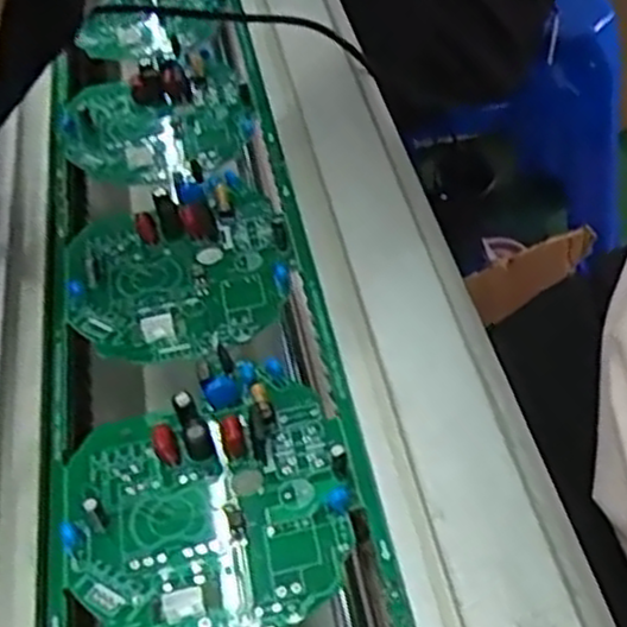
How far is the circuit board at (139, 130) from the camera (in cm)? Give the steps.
Endpoints: (63, 154), (247, 93)
Physical size ~ 8.5 cm
Size in pixels = sqrt((247 - 63)**2 + (154 - 93)**2) = 194 px
Focal length ~ 900 px
Depth = focal length * physical size / size in pixels = 900 * 8.5 / 194 = 39.4 cm
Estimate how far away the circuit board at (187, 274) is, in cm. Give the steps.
Endpoints: (63, 270), (288, 270)
Physical size ~ 8.3 cm
Size in pixels = 288 - 63 = 225 px
Depth = focal length * physical size / size in pixels = 900 * 8.3 / 225 = 33.2 cm
